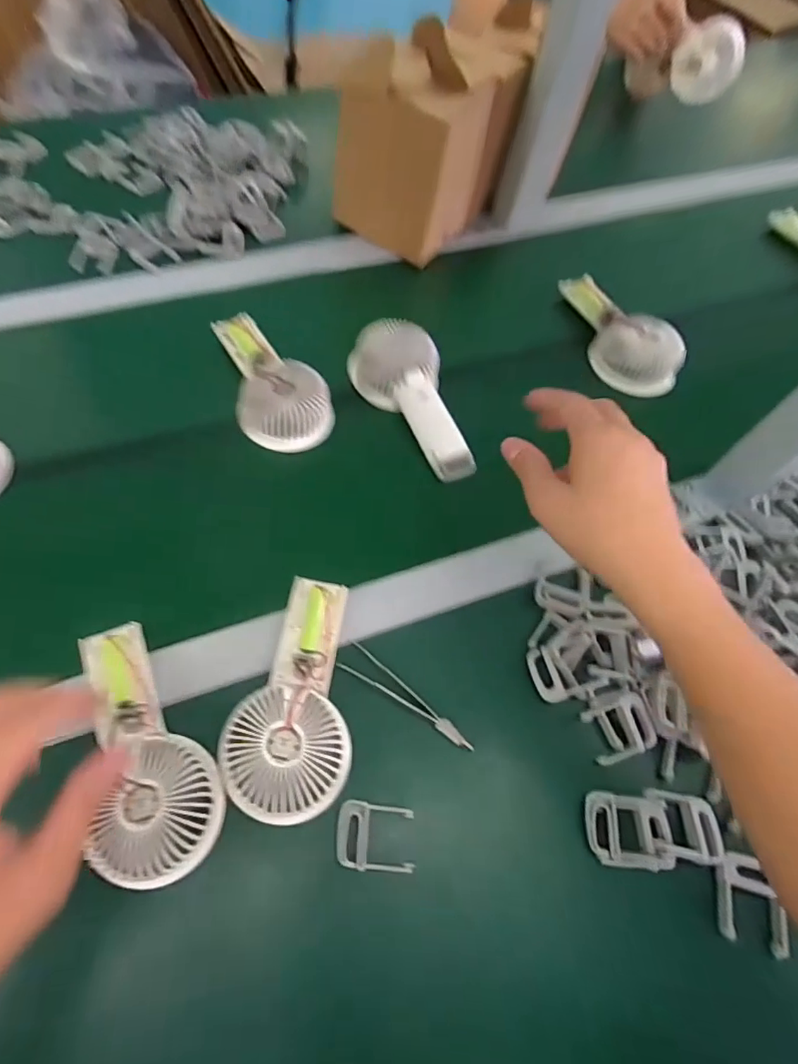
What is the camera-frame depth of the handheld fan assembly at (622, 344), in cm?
60.4
